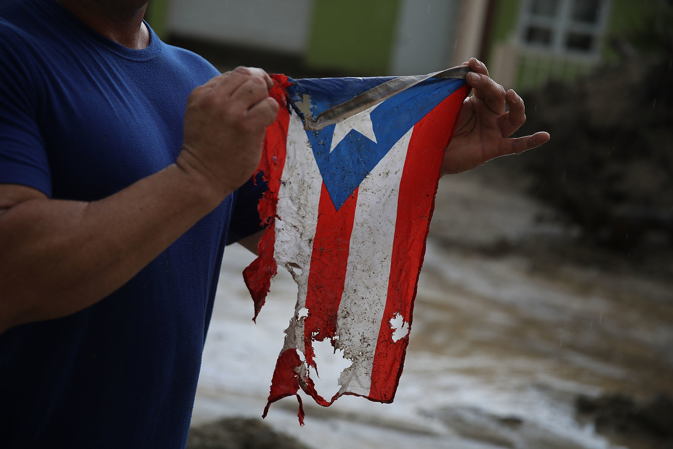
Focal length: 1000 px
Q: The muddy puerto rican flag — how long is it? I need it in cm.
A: about 43 centimeters
